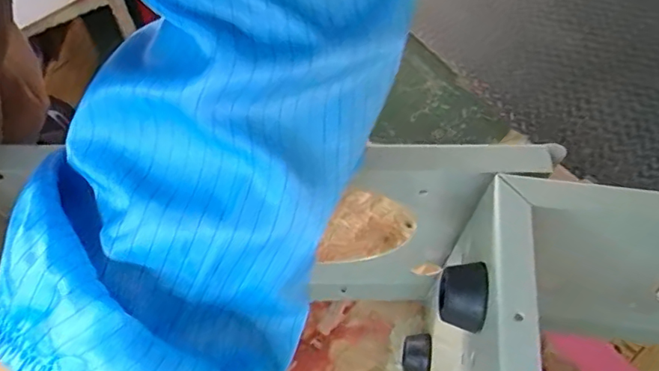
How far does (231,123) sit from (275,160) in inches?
0.68

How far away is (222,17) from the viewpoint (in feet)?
0.50

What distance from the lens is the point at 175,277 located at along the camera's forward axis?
0.542 feet

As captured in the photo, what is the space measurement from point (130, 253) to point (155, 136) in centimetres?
3.6

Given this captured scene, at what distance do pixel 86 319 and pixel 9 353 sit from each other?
0.125ft

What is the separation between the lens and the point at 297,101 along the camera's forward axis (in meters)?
0.16

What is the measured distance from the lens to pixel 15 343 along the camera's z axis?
0.528 feet

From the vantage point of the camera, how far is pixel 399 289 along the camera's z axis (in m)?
0.41

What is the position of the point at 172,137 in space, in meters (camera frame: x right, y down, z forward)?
(-0.047, -0.014, 0.156)

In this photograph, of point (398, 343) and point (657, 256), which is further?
point (398, 343)

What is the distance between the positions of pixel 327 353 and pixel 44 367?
0.846ft

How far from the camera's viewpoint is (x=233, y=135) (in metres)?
0.15

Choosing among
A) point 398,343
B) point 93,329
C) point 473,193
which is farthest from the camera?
point 398,343

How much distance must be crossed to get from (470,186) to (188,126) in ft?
0.58

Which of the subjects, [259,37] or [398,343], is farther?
[398,343]

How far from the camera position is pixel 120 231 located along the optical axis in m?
0.16

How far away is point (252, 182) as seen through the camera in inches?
6.22

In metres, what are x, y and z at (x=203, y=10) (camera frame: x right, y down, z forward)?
(-0.037, -0.051, 0.153)

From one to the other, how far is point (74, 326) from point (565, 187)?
19.9 cm

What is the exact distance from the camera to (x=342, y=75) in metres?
0.17

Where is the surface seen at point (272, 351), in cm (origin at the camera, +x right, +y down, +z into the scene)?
(-2.2, 6.4, 20.3)

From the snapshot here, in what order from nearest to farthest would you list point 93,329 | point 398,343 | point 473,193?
point 93,329 < point 473,193 < point 398,343

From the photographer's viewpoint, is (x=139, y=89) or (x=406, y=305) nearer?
(x=139, y=89)
